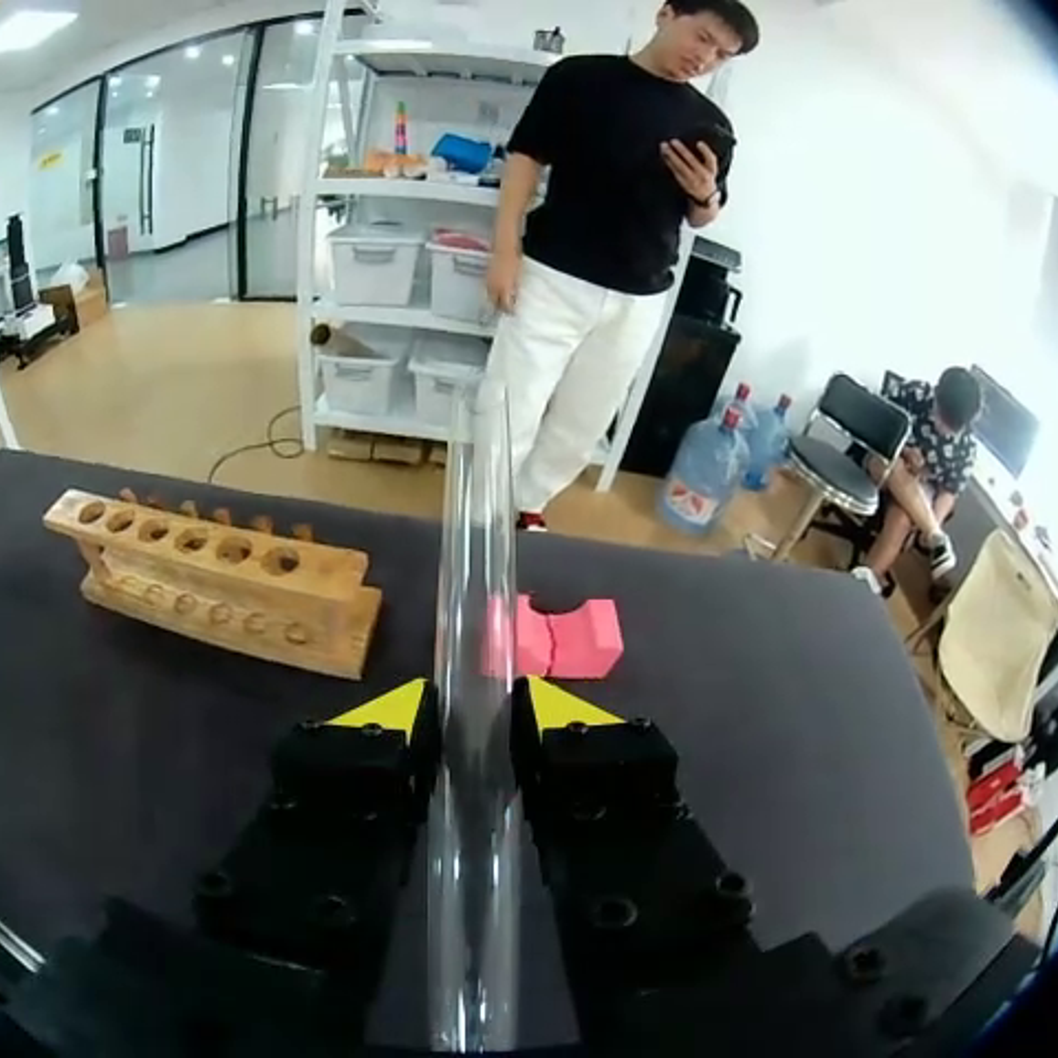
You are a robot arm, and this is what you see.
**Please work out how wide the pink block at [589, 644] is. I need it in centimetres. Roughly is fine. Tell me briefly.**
The pink block at [589, 644] is roughly 5 centimetres across.

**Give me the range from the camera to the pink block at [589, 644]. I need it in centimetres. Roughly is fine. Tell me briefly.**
The pink block at [589, 644] appears at a camera distance of 29 centimetres.

